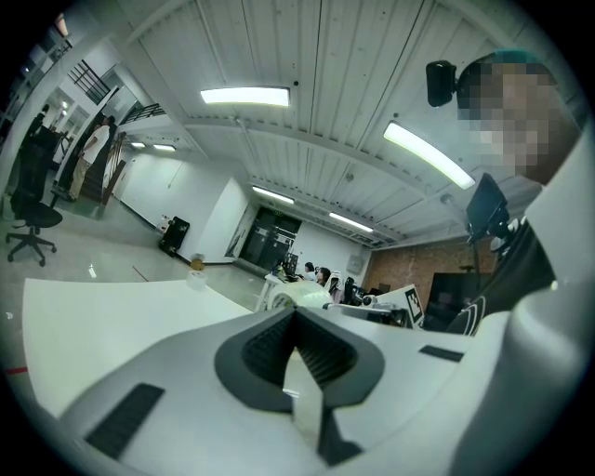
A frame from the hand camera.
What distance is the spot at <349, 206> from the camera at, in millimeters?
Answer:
About 3163 millimeters
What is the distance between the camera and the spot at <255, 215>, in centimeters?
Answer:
About 437.6 centimeters
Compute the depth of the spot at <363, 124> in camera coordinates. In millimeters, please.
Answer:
About 1210 millimeters
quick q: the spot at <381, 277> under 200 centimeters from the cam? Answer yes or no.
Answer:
No
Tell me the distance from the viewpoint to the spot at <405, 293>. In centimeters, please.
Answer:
About 16.2 centimeters
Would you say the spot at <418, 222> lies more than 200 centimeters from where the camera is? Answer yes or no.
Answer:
Yes
